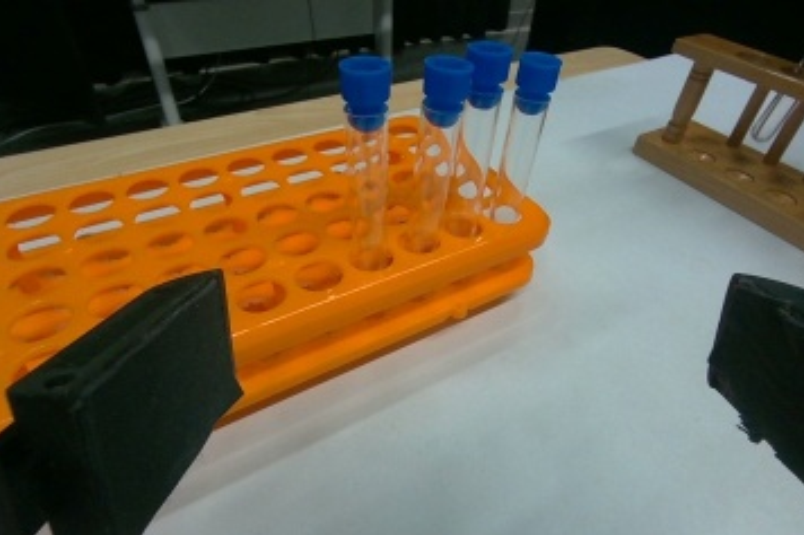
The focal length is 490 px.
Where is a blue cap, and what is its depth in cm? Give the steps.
Pixel: (450, 71)
Edge pixels: (449, 55), (449, 125)
Span in pixels = 125 - 55 = 70 px
True span ~ 2.3 cm
Depth = focal length * true span / span in pixels = 490 * 2.3 / 70 = 16.1 cm
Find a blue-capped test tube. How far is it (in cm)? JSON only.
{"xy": [362, 71], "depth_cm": 15.1}
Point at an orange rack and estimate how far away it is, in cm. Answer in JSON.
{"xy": [57, 253], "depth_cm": 18.7}
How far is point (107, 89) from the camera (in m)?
1.824
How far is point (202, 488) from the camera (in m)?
0.172
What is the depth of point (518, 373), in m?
0.218
